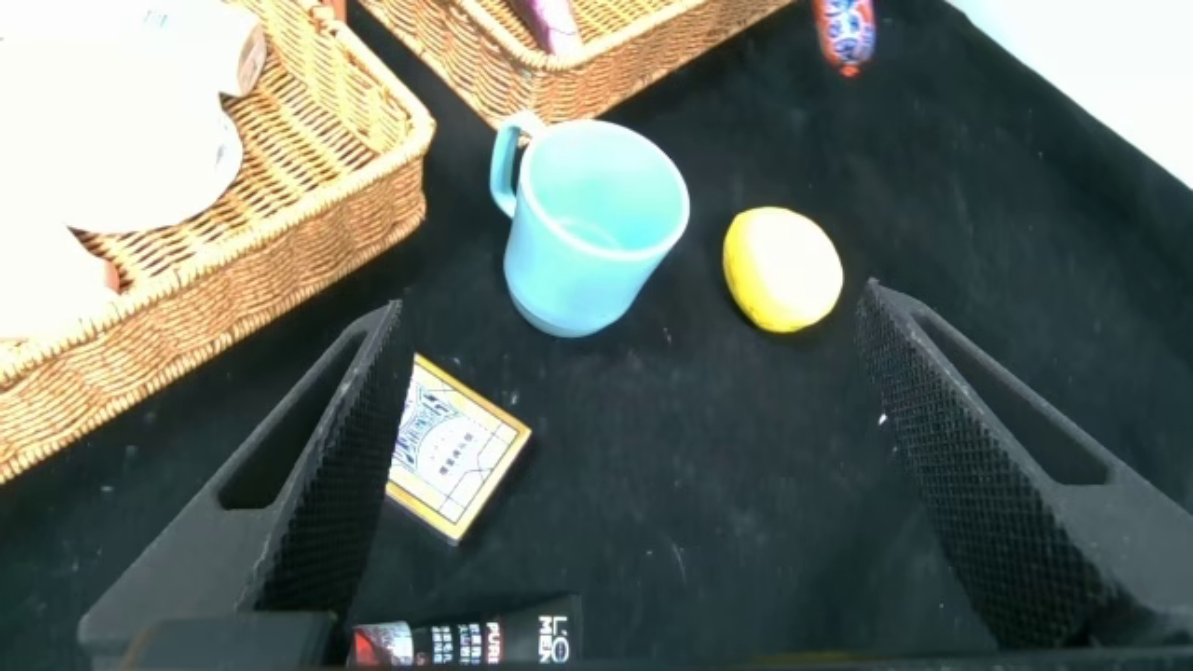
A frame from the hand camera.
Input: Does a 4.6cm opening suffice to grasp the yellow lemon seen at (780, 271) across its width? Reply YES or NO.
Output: NO
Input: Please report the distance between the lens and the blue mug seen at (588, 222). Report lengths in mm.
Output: Looks like 338mm.
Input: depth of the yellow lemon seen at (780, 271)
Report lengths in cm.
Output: Looks like 34.5cm.
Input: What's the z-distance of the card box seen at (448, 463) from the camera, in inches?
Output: That's 10.8in.
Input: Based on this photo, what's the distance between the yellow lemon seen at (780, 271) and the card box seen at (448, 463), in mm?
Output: Close to 210mm.
